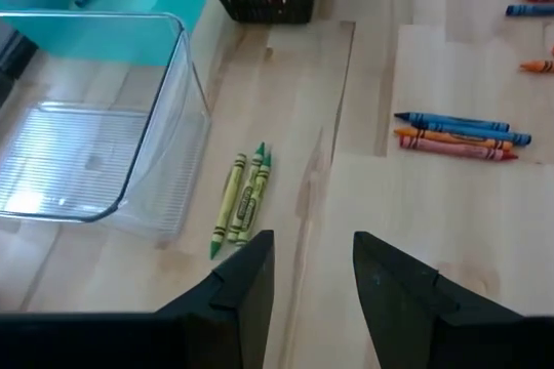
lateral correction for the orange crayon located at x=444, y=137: right: 0.122 metres
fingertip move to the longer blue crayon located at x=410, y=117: right: 0.098 metres, then up: 0.015 metres, then forward: 0.194 metres
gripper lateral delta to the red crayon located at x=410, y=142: right: 0.094 metres
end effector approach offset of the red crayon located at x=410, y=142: 0.177 metres
